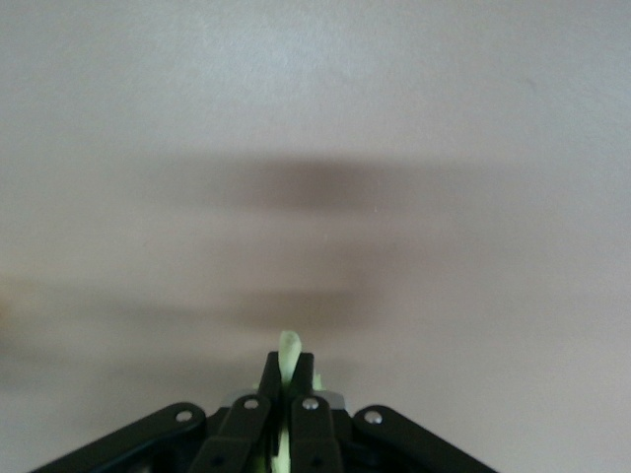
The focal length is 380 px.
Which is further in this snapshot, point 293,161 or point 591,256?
point 591,256

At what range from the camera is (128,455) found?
9.4 centimetres

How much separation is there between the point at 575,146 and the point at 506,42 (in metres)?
0.077

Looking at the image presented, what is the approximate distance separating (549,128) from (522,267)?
0.296 ft

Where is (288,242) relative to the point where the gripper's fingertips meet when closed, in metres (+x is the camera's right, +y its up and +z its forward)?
(-0.008, 0.057, 0.082)

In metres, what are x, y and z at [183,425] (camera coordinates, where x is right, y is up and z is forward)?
(-0.037, -0.052, 0.106)

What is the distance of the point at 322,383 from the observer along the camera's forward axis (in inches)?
10.99

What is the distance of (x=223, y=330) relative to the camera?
0.264 m

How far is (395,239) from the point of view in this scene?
0.810 ft

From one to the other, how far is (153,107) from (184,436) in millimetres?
183

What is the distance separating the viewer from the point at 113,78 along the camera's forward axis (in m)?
0.213

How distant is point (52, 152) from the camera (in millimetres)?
225

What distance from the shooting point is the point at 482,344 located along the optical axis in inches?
10.76

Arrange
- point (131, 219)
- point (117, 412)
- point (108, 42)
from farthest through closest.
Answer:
point (117, 412) > point (131, 219) > point (108, 42)

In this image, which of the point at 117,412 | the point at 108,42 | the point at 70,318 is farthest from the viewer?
the point at 117,412

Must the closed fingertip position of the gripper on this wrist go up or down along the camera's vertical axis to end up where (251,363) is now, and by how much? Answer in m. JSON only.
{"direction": "down", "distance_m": 0.030}

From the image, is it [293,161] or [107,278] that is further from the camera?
[107,278]

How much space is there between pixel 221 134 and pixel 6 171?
0.435 ft

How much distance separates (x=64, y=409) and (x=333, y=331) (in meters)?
0.211

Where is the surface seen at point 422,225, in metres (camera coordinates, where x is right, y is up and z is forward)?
(0.067, 0.008, 0.244)

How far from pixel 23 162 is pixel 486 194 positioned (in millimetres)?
283

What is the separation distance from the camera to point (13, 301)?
0.254 m

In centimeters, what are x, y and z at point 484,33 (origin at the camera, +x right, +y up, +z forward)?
(9.3, 11.4, 21.0)

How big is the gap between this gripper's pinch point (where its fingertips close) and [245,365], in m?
0.121

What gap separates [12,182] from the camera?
0.754 ft

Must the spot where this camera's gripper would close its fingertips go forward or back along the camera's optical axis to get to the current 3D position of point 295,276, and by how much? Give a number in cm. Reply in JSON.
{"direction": "forward", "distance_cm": 8.9}
